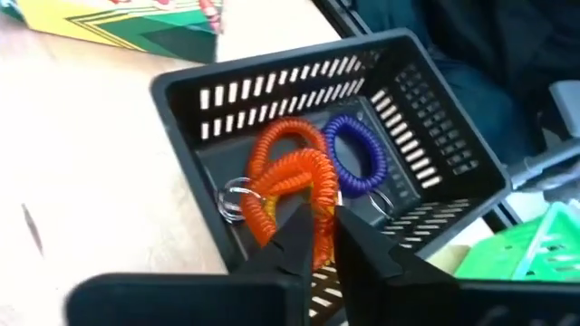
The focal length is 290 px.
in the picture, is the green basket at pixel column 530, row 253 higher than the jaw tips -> Nope.
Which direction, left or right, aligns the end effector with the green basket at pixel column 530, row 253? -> Easy: right.
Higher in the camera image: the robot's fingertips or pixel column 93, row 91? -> Pixel column 93, row 91 is higher in the camera image.
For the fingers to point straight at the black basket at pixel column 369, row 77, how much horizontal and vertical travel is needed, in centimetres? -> 4.0 centimetres to the right and 4.5 centimetres up.
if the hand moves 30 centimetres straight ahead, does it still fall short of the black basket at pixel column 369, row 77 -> nope
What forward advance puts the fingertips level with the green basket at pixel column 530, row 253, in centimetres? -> It's 2.8 centimetres.
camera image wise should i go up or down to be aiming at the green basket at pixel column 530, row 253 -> Shift down.
